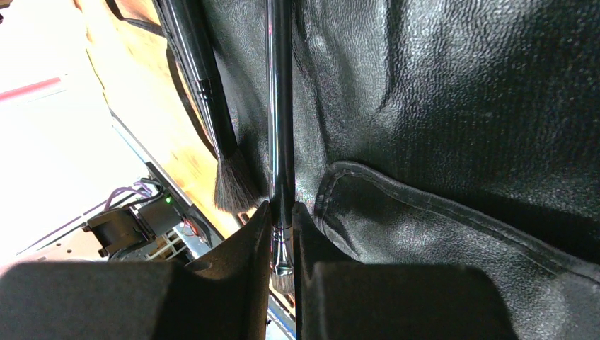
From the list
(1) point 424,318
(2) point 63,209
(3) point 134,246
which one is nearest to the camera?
(1) point 424,318

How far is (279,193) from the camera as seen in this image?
0.432ft

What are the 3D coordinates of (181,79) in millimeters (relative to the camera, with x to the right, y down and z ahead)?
(-83, -63, 217)

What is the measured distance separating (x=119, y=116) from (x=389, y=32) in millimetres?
591

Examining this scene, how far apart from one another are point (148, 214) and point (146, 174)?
0.203 metres

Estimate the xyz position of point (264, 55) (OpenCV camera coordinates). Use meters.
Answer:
(-0.013, -0.046, 0.123)

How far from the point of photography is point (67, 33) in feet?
1.205

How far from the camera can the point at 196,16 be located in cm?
13.7

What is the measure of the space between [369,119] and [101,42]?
1.190ft

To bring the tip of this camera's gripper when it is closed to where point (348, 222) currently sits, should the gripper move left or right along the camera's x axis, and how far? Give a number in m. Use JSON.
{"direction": "right", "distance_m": 0.030}

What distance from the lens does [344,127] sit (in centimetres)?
11.2

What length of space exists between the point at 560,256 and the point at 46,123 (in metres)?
0.773

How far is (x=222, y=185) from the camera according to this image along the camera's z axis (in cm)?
17.9

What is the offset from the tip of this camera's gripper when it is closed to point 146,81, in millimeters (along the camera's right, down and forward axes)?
(-138, -103, 140)

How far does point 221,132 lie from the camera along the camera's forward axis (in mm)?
165

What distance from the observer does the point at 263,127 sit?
0.158 metres

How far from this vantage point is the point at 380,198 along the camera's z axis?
11.5cm

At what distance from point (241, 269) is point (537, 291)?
0.081 m

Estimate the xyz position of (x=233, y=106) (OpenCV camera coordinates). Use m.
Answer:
(-0.035, -0.034, 0.169)

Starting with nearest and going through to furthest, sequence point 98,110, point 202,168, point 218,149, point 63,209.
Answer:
point 218,149, point 202,168, point 98,110, point 63,209

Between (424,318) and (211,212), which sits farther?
(211,212)

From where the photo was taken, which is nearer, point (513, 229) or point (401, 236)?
point (513, 229)

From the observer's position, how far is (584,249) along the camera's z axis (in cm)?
7.2

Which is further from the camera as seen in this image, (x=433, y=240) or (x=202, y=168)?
(x=202, y=168)

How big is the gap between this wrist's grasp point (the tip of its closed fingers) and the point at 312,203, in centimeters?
1.9

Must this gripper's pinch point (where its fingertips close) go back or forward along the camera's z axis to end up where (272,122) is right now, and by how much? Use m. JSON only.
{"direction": "back", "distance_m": 0.029}

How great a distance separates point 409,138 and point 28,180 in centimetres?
81.1
